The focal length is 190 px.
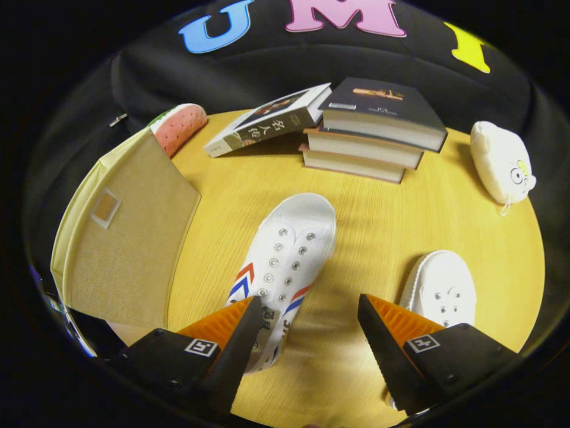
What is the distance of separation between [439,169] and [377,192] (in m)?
0.16

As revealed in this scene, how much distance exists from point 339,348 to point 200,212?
30.7cm

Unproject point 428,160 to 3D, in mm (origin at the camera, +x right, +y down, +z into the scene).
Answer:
(264, -120, 280)

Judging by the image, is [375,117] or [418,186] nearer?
[375,117]

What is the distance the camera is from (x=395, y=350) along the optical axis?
5.8 cm

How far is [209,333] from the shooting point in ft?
0.28

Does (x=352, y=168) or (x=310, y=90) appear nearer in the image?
(x=352, y=168)

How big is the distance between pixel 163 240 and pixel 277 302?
0.19m

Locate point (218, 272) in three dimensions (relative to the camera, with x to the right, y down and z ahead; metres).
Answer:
(-0.091, 0.087, 0.239)

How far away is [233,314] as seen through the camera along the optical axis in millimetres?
111

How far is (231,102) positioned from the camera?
63.5cm

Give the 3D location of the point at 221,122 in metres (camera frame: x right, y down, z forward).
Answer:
(-0.222, -0.348, 0.564)

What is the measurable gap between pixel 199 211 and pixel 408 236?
32.6 centimetres

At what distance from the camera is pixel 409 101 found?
0.703ft

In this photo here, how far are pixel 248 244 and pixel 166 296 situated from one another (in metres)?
0.16

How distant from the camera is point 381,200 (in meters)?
0.25

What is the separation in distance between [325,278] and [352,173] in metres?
0.19

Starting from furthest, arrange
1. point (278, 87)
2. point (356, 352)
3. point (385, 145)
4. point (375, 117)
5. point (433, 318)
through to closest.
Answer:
point (278, 87)
point (385, 145)
point (375, 117)
point (356, 352)
point (433, 318)

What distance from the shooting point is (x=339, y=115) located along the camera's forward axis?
215 millimetres

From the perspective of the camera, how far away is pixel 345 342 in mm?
153

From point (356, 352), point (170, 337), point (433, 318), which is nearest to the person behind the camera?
point (170, 337)

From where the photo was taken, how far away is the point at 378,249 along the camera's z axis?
20.8cm

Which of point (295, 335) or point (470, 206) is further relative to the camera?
point (470, 206)
